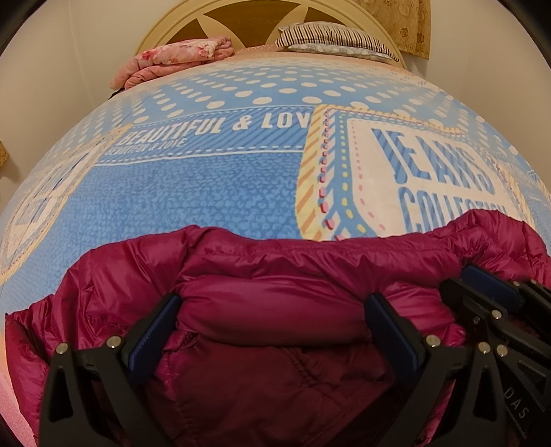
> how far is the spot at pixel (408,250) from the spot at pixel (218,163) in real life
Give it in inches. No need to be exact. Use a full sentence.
As the crow flies, the spot at pixel (218,163) to the spot at pixel (408,250) is 6 inches.
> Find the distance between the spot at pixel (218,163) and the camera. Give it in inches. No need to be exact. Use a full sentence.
The range from the camera to the spot at pixel (218,163) is 7 inches.
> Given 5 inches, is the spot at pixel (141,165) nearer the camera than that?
No.
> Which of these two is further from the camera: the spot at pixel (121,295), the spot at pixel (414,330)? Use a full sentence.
Of the pair the spot at pixel (121,295) and the spot at pixel (414,330), the one farther out is the spot at pixel (121,295).
